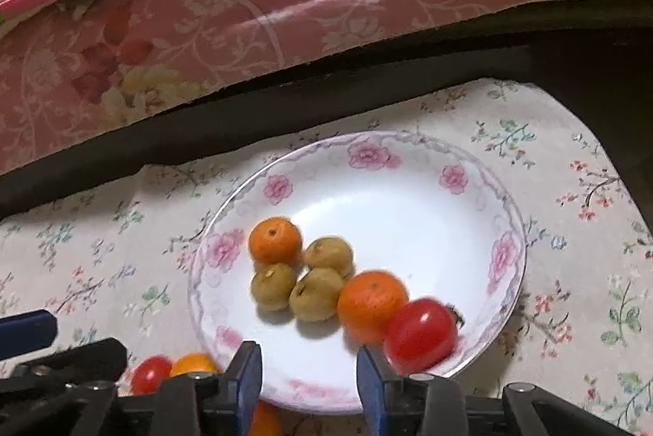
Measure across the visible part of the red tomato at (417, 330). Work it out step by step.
True size ≈ 3.0 cm
Opposite edges: (402, 307), (438, 363)
Size in the image = sqrt((438 - 402)^2 + (363 - 307)^2) = 67 px
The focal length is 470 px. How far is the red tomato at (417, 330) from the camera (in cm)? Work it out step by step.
Depth = focal length * true size / size in the image = 470 * 3.0 / 67 = 21.0 cm
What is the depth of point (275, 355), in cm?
24.3
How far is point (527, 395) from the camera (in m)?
0.086
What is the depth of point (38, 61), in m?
0.330
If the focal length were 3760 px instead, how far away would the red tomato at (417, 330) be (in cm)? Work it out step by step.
Depth = focal length * true size / size in the image = 3760 * 3.0 / 67 = 168.4 cm
